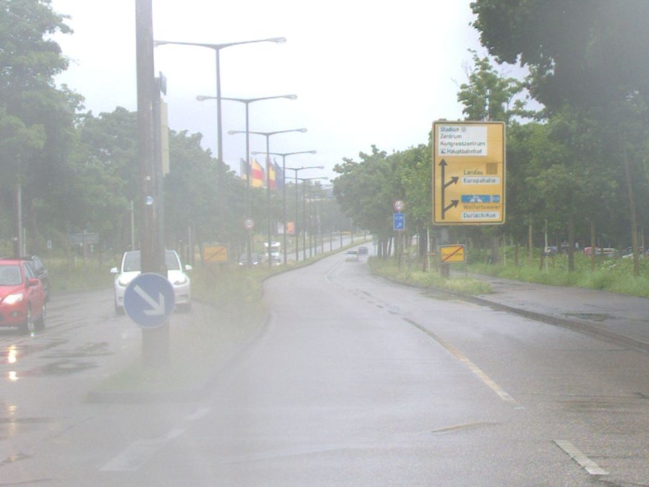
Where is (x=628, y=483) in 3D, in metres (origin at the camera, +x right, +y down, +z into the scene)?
(1.99, 1.56, 14.30)

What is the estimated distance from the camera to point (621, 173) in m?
70.7

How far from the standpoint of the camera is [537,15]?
46682 mm

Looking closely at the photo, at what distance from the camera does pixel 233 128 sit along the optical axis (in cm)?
2367

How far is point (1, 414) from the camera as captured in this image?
23510 mm

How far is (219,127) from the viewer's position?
77.6 feet

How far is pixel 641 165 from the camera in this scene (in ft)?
235

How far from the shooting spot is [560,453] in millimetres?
16798

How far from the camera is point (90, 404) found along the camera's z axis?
21.7 meters

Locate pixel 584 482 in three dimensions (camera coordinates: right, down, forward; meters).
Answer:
(1.69, 1.54, 14.15)

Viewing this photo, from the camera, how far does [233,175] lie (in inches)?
925

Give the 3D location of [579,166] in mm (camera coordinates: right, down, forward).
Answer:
(8437, -2536, 72181)
